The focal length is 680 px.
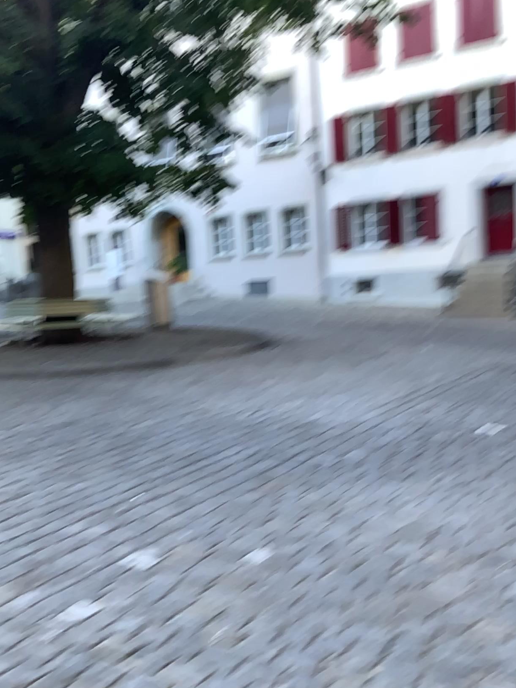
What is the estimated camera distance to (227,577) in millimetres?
2781

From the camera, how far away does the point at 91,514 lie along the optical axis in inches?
140

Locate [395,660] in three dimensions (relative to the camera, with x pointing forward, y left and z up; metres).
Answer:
(2.19, -0.45, -1.03)

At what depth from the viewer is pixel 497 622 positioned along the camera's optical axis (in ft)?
8.05

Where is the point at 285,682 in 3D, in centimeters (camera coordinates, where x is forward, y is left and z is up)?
(207, -8, -105)

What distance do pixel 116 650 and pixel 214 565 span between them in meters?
0.72

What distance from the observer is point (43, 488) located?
397 centimetres

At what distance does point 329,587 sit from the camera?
2.69 meters

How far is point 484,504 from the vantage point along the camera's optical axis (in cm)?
362

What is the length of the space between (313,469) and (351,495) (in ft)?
1.70

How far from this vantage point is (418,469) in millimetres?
4210

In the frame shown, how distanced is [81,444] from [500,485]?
2.85 metres

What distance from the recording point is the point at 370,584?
273cm

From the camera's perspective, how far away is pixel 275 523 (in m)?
3.38

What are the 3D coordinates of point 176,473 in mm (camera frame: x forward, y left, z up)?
(4264, 514, -821)
